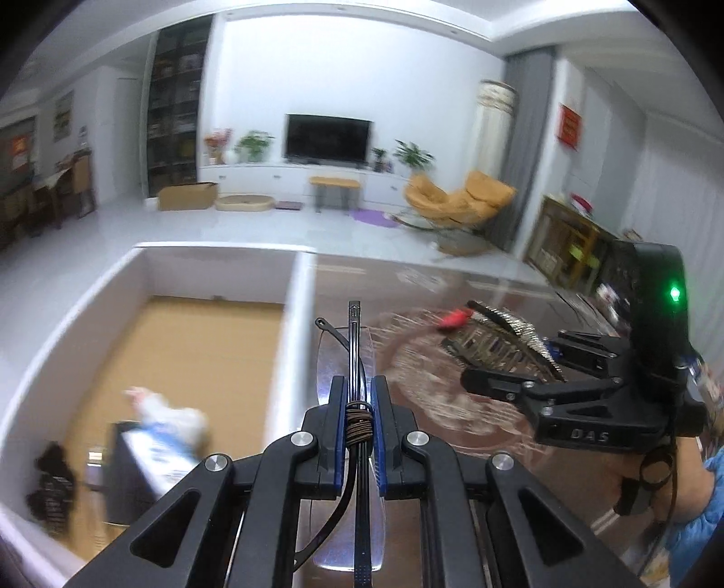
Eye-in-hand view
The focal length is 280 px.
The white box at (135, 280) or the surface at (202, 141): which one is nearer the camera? The white box at (135, 280)
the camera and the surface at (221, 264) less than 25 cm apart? Nope
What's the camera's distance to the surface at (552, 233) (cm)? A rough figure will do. 198 cm
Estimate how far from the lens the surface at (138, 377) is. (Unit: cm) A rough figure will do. 30 cm
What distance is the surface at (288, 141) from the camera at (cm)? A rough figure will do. 255 cm
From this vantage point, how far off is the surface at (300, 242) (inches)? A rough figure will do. 81 in
